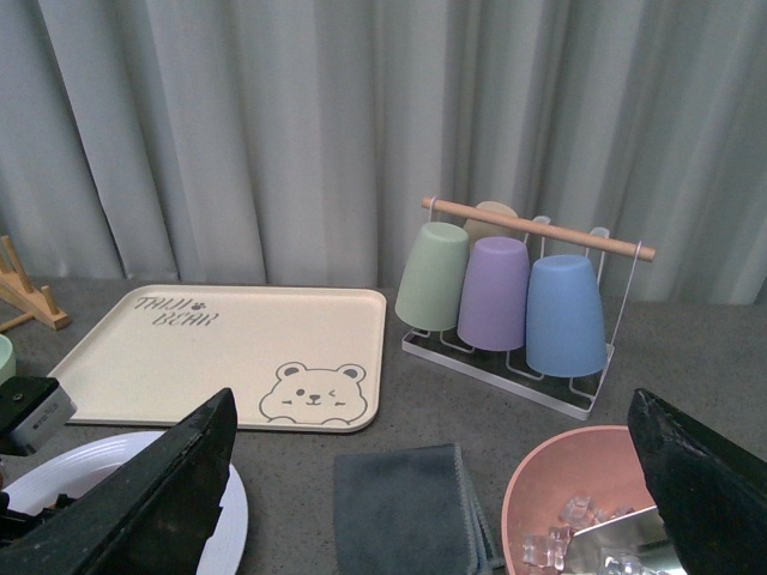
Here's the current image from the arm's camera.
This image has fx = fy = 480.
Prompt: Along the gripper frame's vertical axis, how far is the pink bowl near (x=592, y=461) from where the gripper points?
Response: down: 22.6 centimeters

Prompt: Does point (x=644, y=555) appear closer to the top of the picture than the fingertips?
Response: no

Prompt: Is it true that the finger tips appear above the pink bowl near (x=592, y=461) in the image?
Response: yes

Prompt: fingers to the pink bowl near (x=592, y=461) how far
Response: 32.5 centimeters

